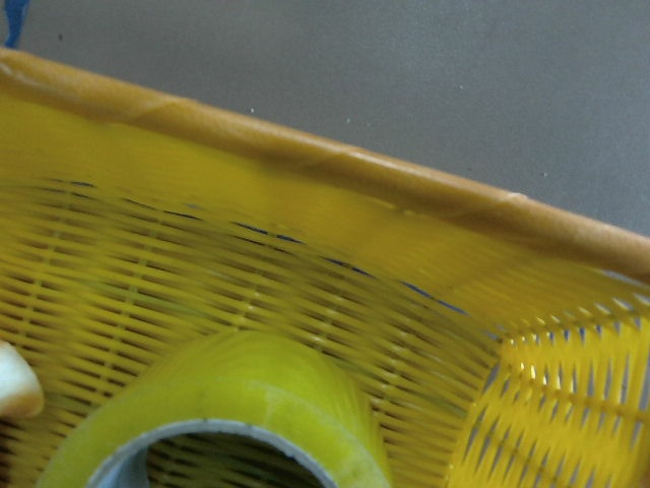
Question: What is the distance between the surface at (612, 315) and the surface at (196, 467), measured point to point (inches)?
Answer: 6.1 inches

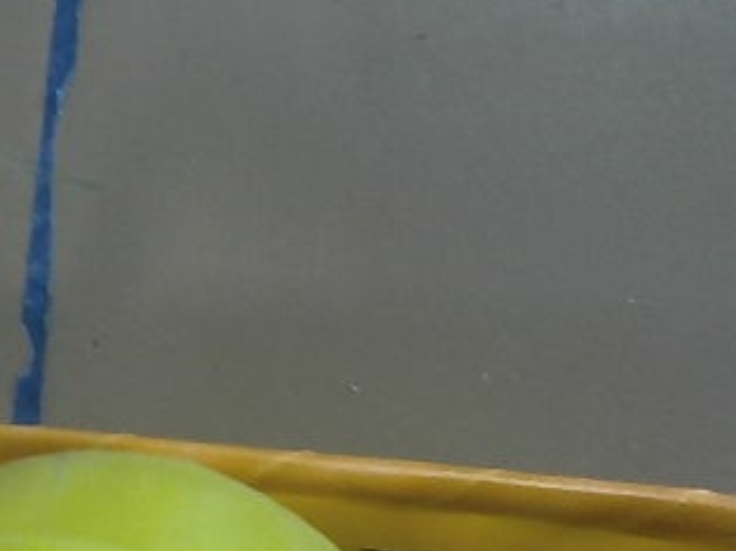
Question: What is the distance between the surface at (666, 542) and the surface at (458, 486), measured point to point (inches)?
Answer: 1.9 inches

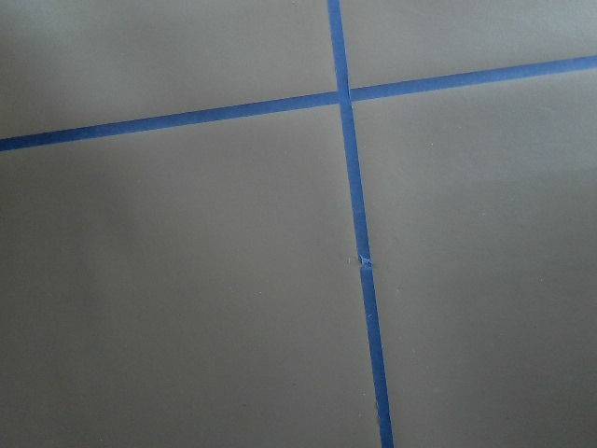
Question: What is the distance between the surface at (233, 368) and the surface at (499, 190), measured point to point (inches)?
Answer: 10.2 inches

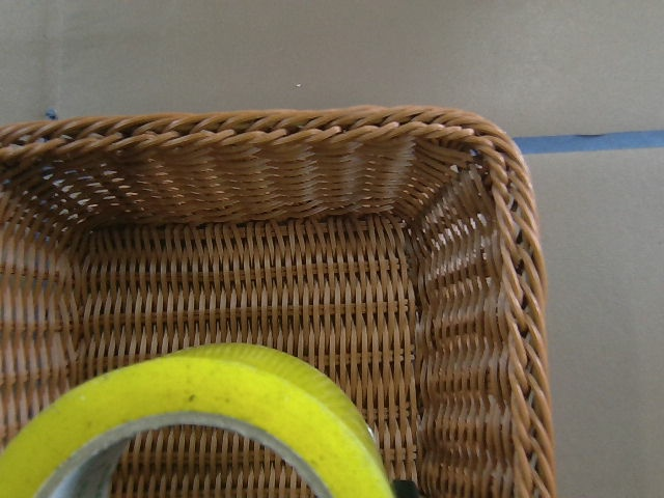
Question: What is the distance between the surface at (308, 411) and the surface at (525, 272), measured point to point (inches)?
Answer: 4.3 inches

